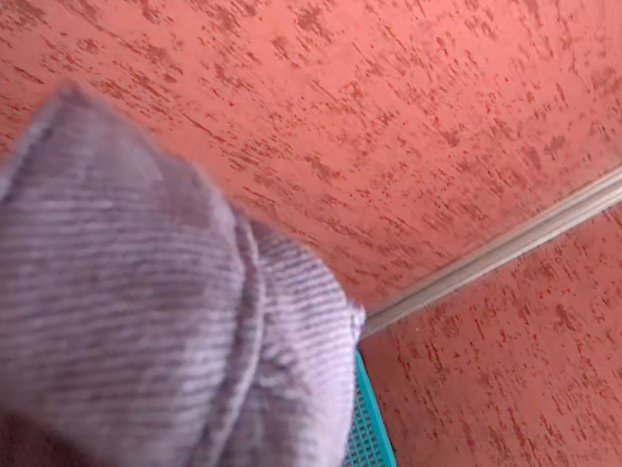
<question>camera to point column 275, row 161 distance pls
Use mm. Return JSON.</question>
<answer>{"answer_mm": 645}</answer>
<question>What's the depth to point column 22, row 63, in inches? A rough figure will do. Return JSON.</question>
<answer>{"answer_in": 18}</answer>
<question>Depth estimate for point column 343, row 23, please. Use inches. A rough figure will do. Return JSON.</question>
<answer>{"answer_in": 20}</answer>
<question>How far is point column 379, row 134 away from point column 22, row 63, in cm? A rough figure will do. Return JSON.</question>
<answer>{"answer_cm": 38}</answer>
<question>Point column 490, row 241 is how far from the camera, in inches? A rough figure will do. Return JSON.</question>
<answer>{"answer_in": 39}</answer>
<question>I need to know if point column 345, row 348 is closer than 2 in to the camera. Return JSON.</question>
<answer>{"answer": false}</answer>
